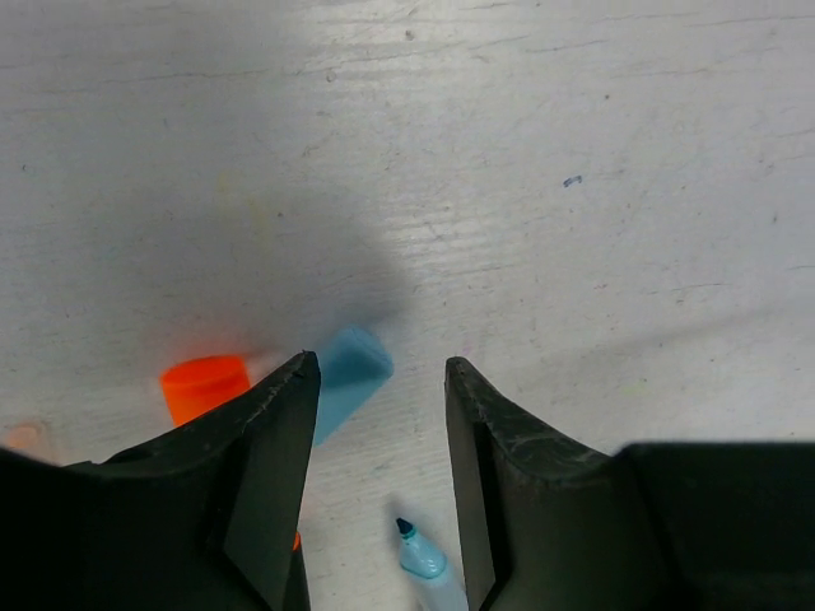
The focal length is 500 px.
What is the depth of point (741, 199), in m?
0.188
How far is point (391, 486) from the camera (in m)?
0.208
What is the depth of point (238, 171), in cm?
14.1
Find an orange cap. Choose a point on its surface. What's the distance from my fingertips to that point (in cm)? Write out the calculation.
Where the fingertips would meet: at (380, 366), depth ≈ 14.9 cm
Orange cap: at (199, 385), depth ≈ 15.3 cm
Forward = object depth − fingertip depth = 15.3 − 14.9 = 0.4 cm
Right of the fingertips ≈ -5.6 cm
Down from the fingertips ≈ 0.6 cm
Straight-line distance = √(forward² + right² + down²) = √(0.4² + (-5.6)² + 0.6²) = 5.6 cm
